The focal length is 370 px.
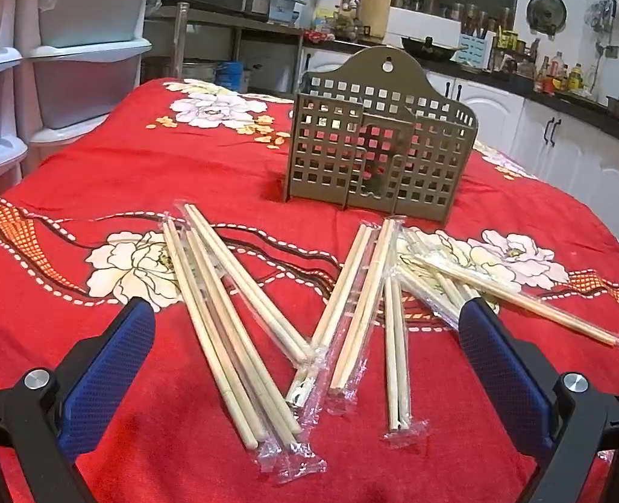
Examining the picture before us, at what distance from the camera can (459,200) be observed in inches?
16.18

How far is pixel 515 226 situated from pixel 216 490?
39.9 centimetres

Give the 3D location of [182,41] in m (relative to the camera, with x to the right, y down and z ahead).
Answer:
(-0.312, -0.502, 0.759)

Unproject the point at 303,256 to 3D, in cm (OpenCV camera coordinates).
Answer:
(-0.4, 0.4, 28.0)

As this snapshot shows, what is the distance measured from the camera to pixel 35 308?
0.589 feet

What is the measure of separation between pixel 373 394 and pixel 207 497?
0.097m

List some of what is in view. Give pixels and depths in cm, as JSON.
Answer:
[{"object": "red floral tablecloth", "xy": [76, 191], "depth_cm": 30.1}, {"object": "grey-brown perforated utensil holder", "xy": [380, 155], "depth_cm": 34.6}]

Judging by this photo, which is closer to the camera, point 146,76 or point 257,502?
point 257,502

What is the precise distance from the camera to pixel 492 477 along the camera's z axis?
139mm

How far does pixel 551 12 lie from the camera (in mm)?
1677

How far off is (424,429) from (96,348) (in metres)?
0.151

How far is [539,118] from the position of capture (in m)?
1.465

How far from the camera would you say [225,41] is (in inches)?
67.10

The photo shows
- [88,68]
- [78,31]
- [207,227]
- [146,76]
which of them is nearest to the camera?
[207,227]

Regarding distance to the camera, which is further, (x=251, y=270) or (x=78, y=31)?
(x=78, y=31)

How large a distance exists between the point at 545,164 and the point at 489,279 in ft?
4.846

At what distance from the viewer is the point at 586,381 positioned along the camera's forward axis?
2.61 inches

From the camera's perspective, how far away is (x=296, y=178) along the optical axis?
1.185 ft
